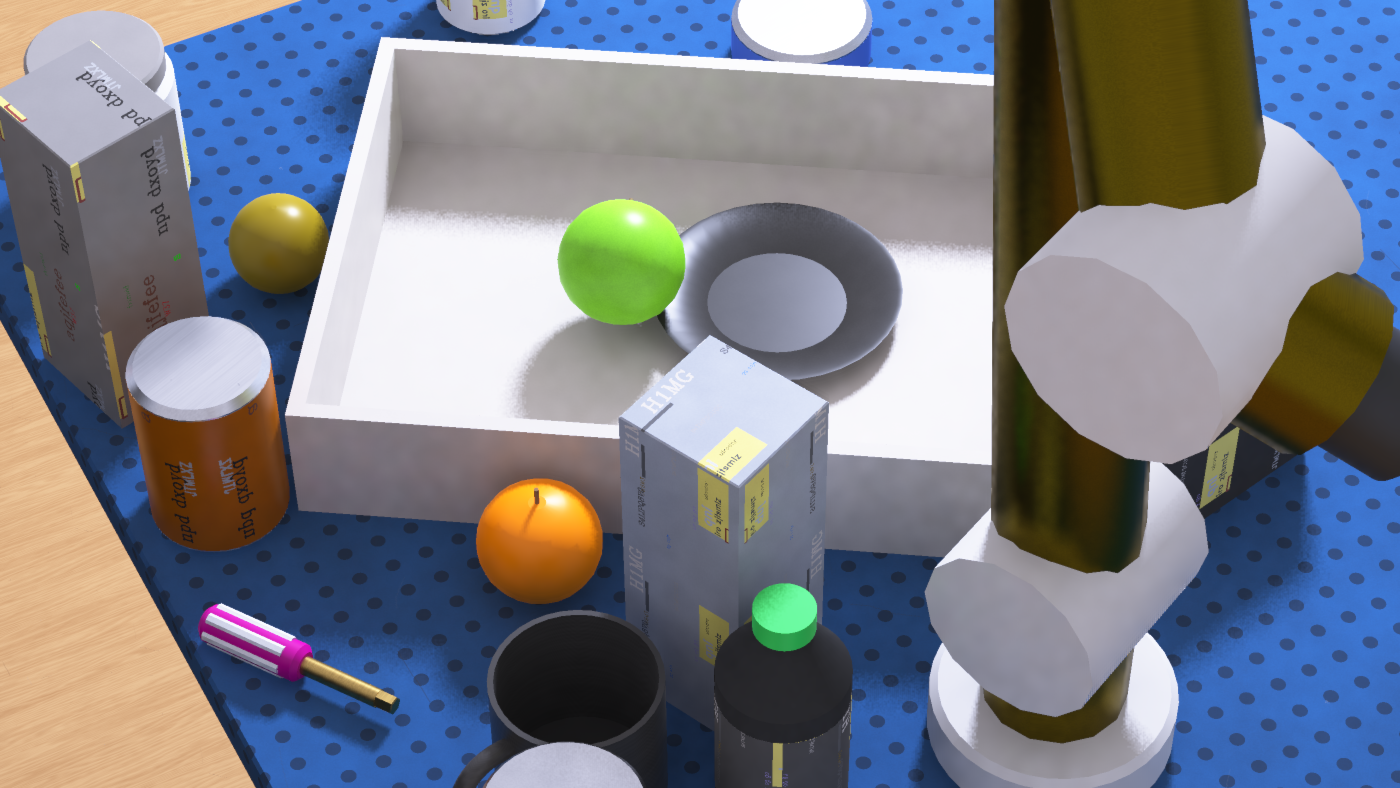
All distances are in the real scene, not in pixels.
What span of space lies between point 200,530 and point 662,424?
1.029 ft

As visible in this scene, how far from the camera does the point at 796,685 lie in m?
1.533

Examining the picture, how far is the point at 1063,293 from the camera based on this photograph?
3.954ft

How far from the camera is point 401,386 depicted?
182.3cm

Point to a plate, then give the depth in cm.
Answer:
(785, 288), 186.8 cm

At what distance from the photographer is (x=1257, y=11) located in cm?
204.0

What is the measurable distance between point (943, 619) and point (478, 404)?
1.163 ft

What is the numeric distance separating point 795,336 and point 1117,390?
0.632 meters

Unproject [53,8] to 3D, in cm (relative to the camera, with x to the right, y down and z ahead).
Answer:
(-67.1, -40.0, 342.7)

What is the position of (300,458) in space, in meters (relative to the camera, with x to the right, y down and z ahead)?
(-0.210, 0.034, 1.734)

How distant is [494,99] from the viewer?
6.328 ft

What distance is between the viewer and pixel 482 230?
1907 millimetres

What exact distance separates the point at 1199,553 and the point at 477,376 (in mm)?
450

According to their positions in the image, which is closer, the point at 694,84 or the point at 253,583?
the point at 253,583

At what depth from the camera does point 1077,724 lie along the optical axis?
1604mm

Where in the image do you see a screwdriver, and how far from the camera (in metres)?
(282, 654), 1.673 metres

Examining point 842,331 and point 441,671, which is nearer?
point 441,671

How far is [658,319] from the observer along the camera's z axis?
1837mm
